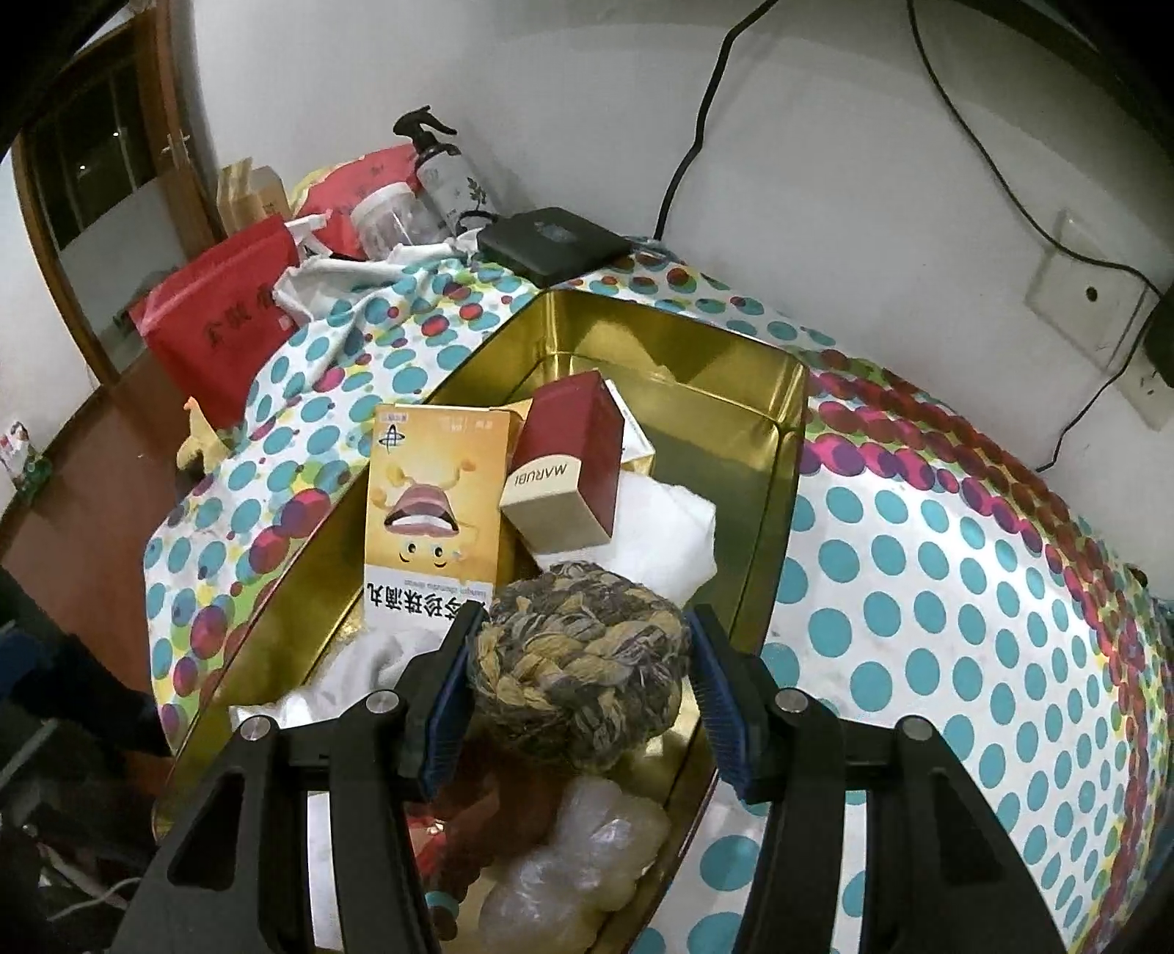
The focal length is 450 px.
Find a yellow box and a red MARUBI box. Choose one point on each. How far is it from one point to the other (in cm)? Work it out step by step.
Yellow box: pixel (434, 514), depth ≈ 14.3 cm
Red MARUBI box: pixel (566, 470), depth ≈ 13.5 cm
Offset in the image plane ≈ 4.6 cm
Depth offset = 14.3 - 13.5 = 0.8 cm
Straight-line distance = sqrt(offset in the image plane^2 + depth offset^2) = sqrt(4.6^2 + 0.8^2) = 4.7 cm
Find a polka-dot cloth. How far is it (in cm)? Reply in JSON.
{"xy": [954, 588], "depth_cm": 18.4}
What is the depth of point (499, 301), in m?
0.318
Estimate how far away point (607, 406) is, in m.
0.162
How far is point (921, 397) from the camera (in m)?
0.273
